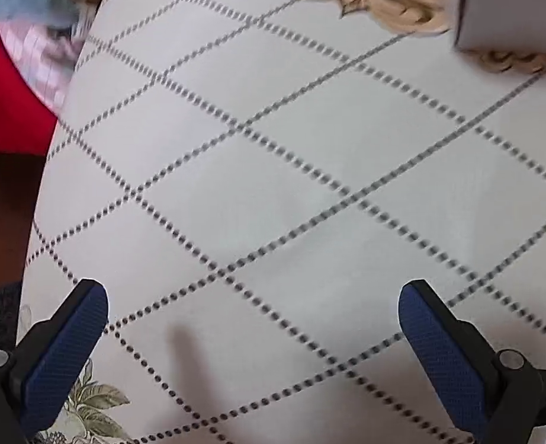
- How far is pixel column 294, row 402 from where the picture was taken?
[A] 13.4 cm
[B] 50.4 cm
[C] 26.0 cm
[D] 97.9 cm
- [A]
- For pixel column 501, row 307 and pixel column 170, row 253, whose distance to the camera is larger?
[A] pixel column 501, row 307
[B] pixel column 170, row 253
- [B]
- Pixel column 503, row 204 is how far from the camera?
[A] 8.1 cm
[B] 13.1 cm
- [B]
